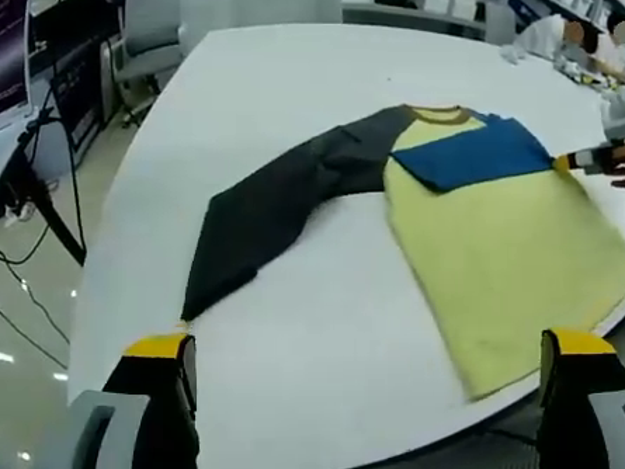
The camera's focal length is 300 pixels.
The picture puts the point at x=122, y=193 at a depth of 33.1 centimeters.
The point at x=139, y=61 sits 153.8 centimeters from the camera.
The picture puts the point at x=231, y=54 at a depth of 65.3 centimeters.
Along the camera's viewing axis, the point at x=427, y=45 is 78.2 centimeters out.
In this image, the depth of the point at x=445, y=141 is roughly 39.2 centimeters.
The depth at the point at x=283, y=250 is 27.9 centimeters.
The point at x=122, y=193 and the point at x=139, y=61 sit about 189.7 centimeters from each other.
